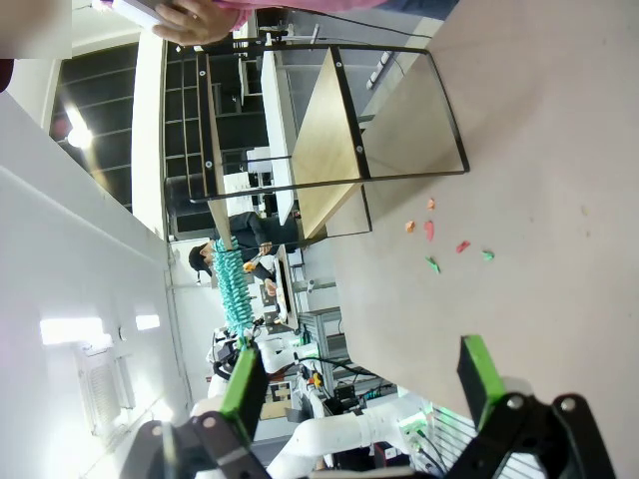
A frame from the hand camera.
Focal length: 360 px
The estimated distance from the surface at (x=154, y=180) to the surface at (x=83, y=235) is 7 feet.
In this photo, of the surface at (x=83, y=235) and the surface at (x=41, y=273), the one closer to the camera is the surface at (x=41, y=273).
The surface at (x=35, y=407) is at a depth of 5 feet.
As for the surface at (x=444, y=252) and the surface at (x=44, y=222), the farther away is the surface at (x=44, y=222).
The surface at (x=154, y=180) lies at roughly 16 feet from the camera.
